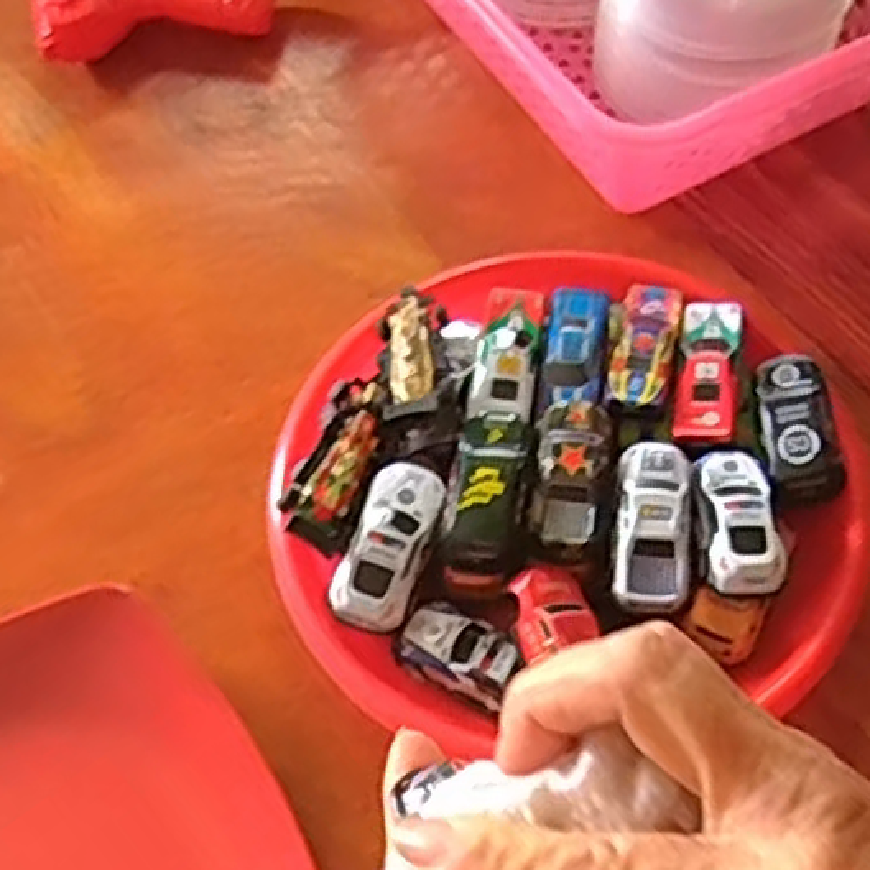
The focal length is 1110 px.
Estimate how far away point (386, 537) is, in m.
0.402
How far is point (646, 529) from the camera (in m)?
0.404
